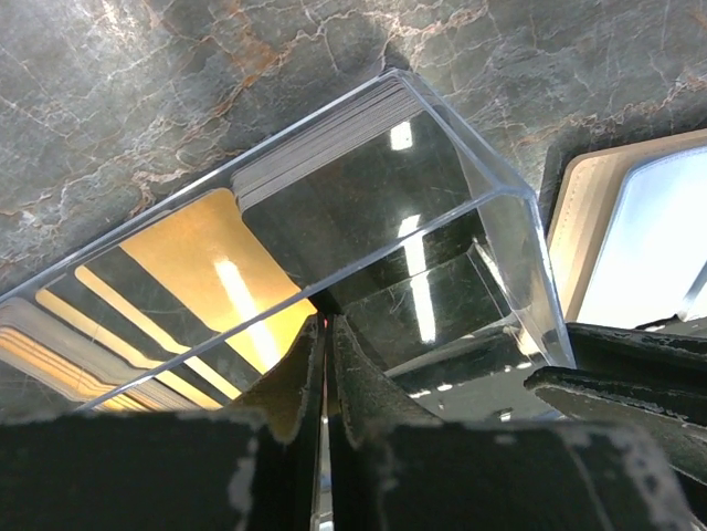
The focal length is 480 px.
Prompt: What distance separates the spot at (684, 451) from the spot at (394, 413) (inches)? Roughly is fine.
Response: roughly 3 in

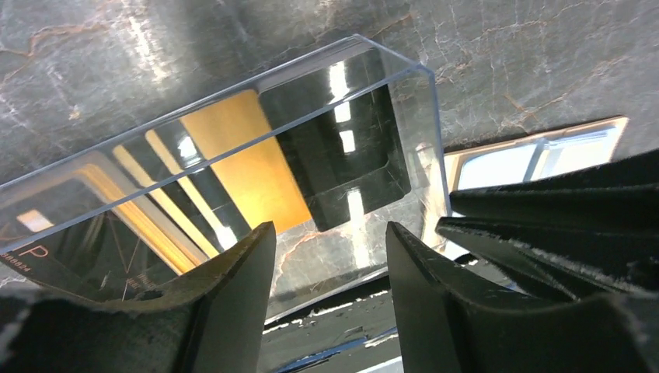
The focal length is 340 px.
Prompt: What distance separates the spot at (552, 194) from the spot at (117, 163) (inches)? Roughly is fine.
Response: roughly 7 in

